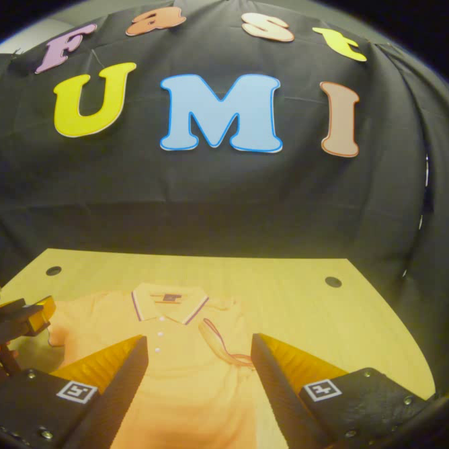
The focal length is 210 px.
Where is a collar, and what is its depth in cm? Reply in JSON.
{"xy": [193, 298], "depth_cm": 46.4}
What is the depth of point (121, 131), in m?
0.524
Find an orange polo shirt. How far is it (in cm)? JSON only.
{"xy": [173, 316], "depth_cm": 41.2}
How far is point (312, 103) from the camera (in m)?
0.430
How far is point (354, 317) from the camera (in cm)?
38.6
